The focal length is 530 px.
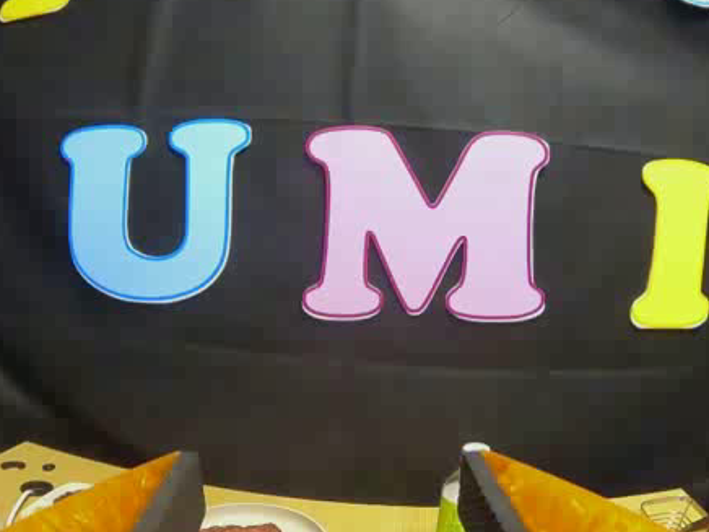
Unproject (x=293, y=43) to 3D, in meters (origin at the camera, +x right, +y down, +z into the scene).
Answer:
(-0.095, -0.399, 0.765)

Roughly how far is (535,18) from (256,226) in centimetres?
58.9

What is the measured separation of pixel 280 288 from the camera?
0.773m

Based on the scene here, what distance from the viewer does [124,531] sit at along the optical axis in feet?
0.316

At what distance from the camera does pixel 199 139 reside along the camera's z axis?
2.534 ft

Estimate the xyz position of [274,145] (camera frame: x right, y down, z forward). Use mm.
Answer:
(-119, -204, 767)

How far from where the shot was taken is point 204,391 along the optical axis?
790 mm

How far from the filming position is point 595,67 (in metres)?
0.737

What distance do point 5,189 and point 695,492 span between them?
1410mm

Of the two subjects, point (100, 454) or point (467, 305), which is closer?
point (467, 305)

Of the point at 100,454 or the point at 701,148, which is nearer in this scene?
the point at 701,148

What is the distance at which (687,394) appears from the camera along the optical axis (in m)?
0.738

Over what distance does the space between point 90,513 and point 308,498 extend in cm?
76.7

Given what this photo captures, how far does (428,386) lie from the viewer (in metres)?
0.760

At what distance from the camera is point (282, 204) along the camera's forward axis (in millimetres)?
768

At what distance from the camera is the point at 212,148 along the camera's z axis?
0.771 metres

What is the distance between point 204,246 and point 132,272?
13.4 cm

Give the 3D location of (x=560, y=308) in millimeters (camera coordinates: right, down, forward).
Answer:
(303, 73, 745)

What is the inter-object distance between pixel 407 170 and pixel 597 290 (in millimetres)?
351

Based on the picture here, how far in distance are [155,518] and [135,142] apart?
802 mm
